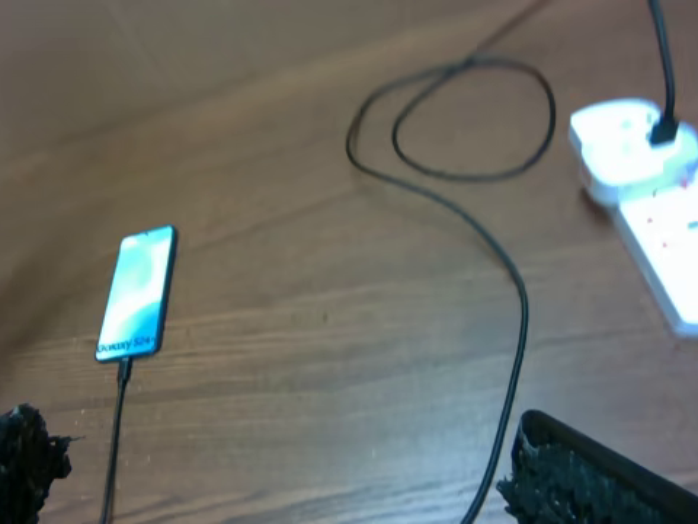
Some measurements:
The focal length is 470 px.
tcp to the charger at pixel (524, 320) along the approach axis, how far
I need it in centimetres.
23.3 centimetres
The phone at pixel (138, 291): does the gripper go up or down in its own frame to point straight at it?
Down
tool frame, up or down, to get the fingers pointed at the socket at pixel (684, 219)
Down
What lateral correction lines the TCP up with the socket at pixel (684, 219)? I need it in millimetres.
Right: 279 millimetres
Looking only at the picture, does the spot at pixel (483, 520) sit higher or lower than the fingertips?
Lower
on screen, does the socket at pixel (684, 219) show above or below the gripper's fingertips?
Above
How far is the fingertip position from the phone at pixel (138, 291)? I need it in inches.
17.6 inches
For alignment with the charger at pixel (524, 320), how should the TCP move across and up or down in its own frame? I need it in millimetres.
Right: 178 millimetres, then down: 118 millimetres
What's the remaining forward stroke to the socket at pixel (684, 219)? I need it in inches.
9.5 inches
